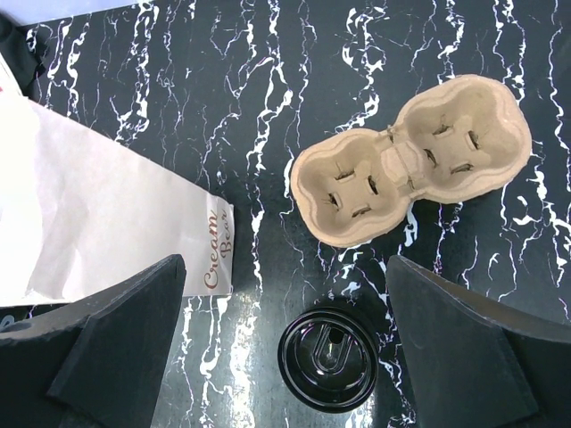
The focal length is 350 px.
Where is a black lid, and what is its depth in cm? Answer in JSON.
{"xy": [326, 351], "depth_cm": 31.9}
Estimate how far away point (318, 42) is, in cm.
44.6
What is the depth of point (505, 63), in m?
0.378
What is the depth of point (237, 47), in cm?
47.9
